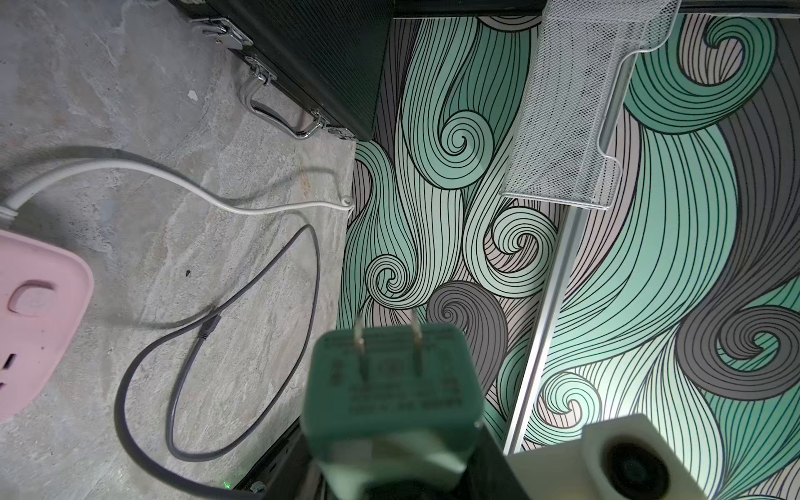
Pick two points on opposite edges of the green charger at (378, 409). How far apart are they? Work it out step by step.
True span: about 4.3 cm
Edges: (300, 418), (483, 398)
Span in the image = sqrt((483 - 300)^2 + (418 - 398)^2) = 184 px
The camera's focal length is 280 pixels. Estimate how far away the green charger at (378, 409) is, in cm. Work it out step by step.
Depth = focal length * true span / span in the image = 280 * 4.3 / 184 = 6.5 cm
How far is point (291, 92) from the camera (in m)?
0.316
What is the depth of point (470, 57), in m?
0.513
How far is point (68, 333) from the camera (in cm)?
17.6
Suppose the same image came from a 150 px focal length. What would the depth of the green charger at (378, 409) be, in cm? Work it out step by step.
Depth = focal length * true span / span in the image = 150 * 4.3 / 184 = 3.5 cm
